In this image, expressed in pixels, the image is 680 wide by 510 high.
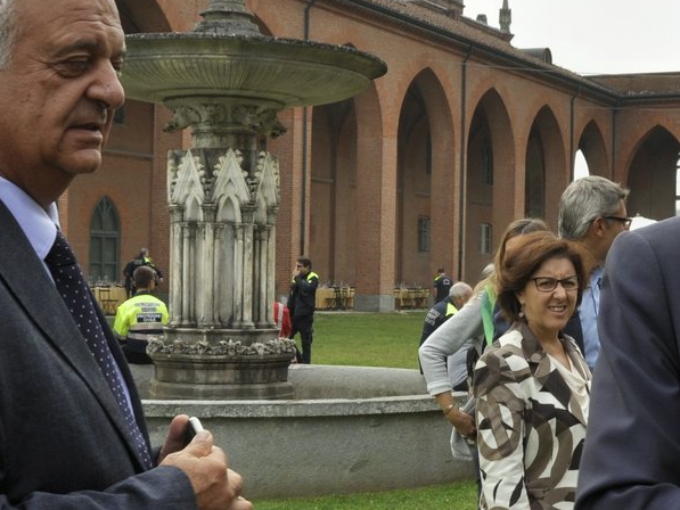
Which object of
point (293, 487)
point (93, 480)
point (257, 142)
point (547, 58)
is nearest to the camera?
point (93, 480)

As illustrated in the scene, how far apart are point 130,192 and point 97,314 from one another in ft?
104

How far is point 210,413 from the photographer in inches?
321

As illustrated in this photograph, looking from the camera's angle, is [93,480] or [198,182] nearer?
[93,480]

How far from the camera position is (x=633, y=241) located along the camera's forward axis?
1.99 meters

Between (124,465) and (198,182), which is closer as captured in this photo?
(124,465)

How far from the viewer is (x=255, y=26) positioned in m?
10.1

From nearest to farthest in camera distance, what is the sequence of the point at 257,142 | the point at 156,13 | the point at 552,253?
1. the point at 552,253
2. the point at 257,142
3. the point at 156,13

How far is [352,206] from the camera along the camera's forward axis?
41.8 m

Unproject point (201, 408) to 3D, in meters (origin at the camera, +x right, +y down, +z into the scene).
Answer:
(-0.86, 0.96, 8.08)

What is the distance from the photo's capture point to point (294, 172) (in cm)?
3444

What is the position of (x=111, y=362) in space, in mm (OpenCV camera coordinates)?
(-384, 184, 2211)

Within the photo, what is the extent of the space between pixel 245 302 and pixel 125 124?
78.4 ft

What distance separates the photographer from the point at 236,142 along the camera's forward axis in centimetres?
1004

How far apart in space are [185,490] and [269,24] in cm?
3086

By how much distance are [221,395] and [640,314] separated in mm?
7986

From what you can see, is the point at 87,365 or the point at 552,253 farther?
the point at 552,253

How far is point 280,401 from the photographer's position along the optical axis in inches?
350

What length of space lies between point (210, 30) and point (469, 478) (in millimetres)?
3934

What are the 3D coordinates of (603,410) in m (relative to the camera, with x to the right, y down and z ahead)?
(0.40, 0.24, 1.89)

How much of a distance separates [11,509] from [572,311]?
107 inches

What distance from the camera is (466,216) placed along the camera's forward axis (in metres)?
43.4

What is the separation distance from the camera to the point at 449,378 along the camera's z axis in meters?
6.17
